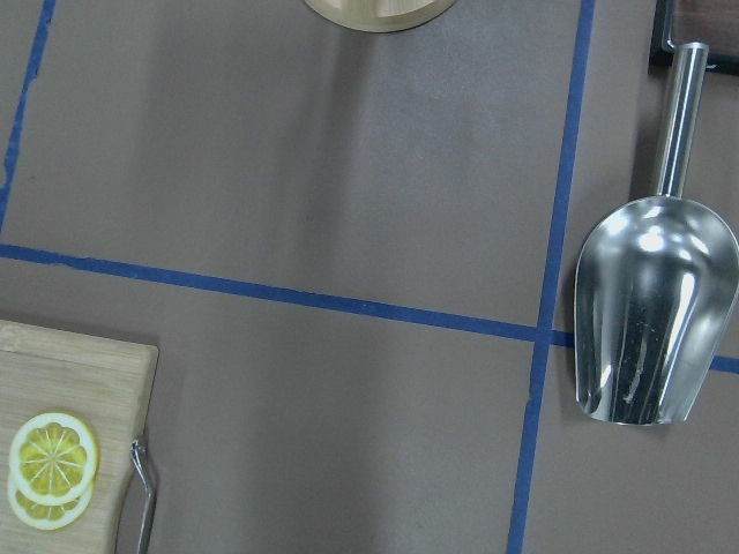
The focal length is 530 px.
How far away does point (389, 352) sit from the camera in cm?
36.9

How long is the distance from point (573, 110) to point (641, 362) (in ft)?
0.590

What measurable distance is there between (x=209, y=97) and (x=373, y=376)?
0.772ft

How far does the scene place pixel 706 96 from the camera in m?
0.375

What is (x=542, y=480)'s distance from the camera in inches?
14.00

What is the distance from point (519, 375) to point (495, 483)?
73 mm

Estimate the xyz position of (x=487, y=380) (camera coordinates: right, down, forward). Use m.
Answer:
(0.080, 0.072, 0.364)

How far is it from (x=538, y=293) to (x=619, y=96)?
153 millimetres

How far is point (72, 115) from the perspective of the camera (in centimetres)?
39.6

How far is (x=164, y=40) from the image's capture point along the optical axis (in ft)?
1.307

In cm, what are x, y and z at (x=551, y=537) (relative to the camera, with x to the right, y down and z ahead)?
(11.9, 17.3, 35.2)

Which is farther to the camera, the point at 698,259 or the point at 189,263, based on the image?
the point at 189,263

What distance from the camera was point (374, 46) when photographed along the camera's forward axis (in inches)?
15.38

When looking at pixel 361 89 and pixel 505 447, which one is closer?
pixel 505 447

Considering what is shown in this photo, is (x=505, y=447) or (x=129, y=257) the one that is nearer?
(x=505, y=447)

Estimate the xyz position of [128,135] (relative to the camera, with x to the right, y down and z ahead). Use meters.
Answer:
(-0.178, -0.103, 0.392)

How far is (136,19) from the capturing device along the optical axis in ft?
1.317

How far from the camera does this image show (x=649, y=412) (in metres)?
0.337

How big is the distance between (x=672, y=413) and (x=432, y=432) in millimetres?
152

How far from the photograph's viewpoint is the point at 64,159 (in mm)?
393

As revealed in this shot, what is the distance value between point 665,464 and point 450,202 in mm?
226
